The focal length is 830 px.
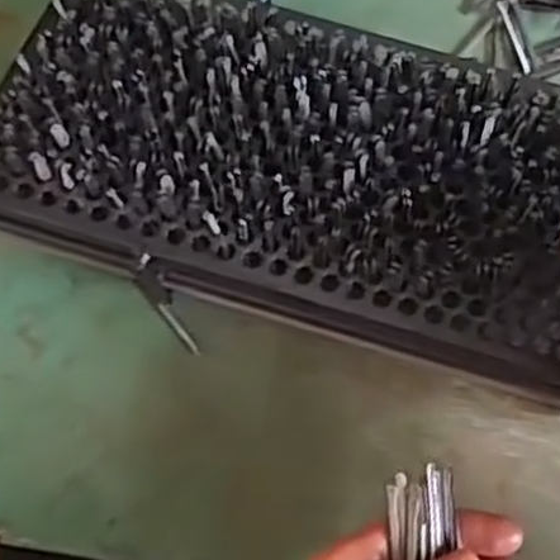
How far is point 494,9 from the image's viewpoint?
0.478 metres

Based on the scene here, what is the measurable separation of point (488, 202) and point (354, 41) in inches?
4.16

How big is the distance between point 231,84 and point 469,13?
18.4cm

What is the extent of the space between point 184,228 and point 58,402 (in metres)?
0.114

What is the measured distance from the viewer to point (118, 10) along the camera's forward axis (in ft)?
1.310

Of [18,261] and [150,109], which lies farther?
[18,261]

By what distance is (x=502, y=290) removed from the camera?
1.173 feet

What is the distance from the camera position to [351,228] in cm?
37.1

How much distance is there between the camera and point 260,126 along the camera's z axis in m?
0.375

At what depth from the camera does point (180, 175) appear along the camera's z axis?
14.64 inches

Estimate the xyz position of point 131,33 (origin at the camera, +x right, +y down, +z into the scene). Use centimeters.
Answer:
(-7.0, -11.6, 39.3)

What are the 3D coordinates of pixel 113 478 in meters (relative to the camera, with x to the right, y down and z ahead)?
(-0.075, 0.090, 0.413)

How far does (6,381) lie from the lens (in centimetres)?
43.1

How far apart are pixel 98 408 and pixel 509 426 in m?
0.198

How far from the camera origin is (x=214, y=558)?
405 millimetres

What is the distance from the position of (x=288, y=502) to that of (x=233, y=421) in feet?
0.148

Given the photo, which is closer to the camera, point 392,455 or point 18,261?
point 392,455

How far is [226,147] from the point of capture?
1.231 ft

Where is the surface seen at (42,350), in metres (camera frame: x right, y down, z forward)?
(-0.114, 0.033, 0.436)

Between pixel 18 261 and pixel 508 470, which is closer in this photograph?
pixel 508 470

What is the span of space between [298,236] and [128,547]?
0.161 m
